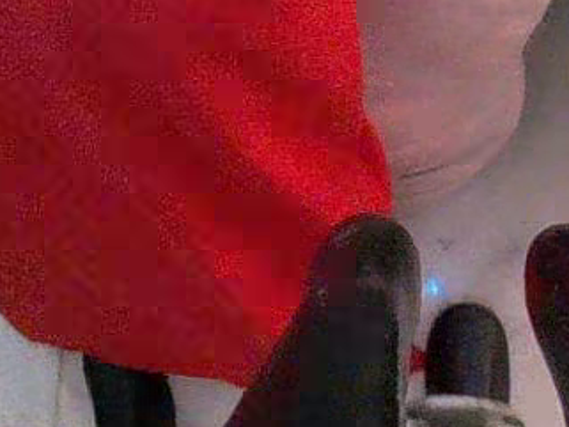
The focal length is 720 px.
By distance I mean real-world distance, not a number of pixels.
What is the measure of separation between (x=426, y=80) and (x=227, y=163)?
12.4cm

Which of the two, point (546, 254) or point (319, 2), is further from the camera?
point (319, 2)

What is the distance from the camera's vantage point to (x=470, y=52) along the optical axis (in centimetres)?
32.1

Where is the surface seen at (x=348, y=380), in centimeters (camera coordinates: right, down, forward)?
(0.6, 1.5, 6.4)

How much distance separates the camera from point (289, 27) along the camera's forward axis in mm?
229

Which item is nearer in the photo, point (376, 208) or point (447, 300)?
point (376, 208)

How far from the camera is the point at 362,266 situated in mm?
82

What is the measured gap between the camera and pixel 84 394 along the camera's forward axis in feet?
2.24

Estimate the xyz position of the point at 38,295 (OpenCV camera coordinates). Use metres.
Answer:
(-0.146, 0.049, 0.456)

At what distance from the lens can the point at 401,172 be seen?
16.90 inches

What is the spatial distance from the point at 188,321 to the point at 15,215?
0.376ft

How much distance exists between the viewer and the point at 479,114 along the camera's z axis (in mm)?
379

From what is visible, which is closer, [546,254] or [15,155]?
[546,254]

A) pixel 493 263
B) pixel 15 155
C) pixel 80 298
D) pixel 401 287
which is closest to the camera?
pixel 401 287

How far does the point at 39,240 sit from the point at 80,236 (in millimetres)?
32

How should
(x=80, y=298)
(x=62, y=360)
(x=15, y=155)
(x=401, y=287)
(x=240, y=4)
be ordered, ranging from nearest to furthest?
(x=401, y=287) → (x=240, y=4) → (x=15, y=155) → (x=80, y=298) → (x=62, y=360)

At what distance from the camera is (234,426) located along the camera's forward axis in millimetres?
65

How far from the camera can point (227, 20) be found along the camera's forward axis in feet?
0.70

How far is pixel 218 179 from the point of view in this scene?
0.27 m

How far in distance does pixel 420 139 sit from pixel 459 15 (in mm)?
99

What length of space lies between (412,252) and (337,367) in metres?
0.03

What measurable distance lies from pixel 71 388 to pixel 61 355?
32 mm

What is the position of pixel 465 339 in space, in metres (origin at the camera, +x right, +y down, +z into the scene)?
(0.153, 0.106, 0.590)
